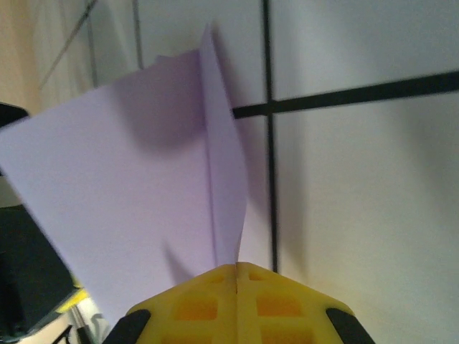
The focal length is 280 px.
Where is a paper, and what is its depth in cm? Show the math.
Position in the image: (110, 170)
Endpoints: (45, 233), (237, 139)
Size in the image = sqrt((237 - 45)^2 + (233 - 139)^2) = 214 px
True size: about 8.2 cm
Depth = focal length * true size / size in the image = 280 * 8.2 / 214 = 10.7 cm
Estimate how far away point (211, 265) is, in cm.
12.6
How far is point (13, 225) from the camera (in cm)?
12.8
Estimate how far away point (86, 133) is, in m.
0.101
